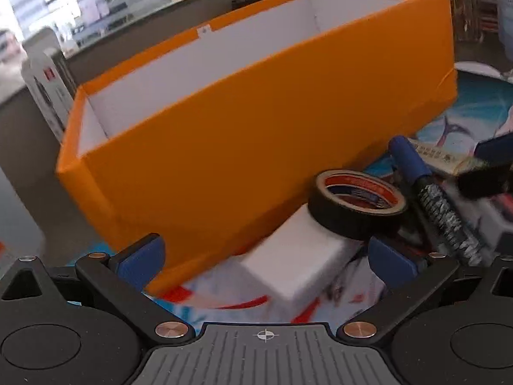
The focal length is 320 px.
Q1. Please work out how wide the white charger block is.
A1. Close to 4.5 cm.

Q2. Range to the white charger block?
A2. I'd say 15.5 cm.

